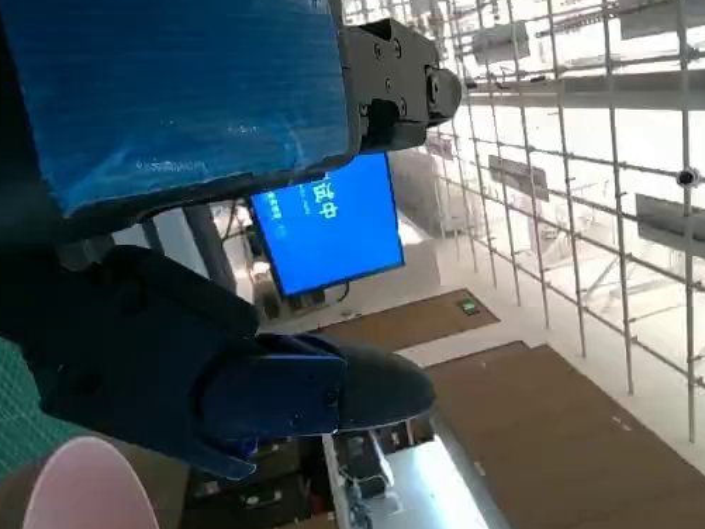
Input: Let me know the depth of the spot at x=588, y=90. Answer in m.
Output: 3.24 meters
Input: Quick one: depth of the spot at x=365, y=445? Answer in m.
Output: 3.06 meters
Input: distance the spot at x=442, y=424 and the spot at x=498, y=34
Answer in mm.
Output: 2773 millimeters
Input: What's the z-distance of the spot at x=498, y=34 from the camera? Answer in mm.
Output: 3976 millimeters
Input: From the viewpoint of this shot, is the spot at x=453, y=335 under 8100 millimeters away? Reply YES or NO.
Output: YES
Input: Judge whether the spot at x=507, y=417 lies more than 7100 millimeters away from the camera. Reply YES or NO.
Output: NO
